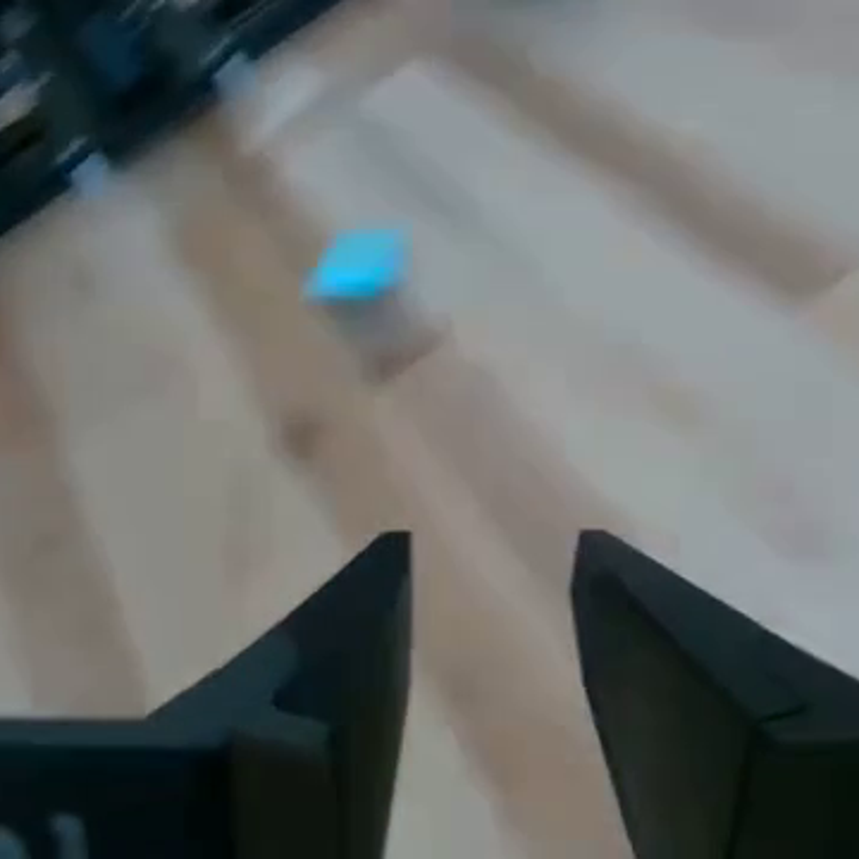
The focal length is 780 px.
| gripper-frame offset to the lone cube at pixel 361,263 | 4.0 centimetres left / 0.4 centimetres up / 26.4 centimetres forward |
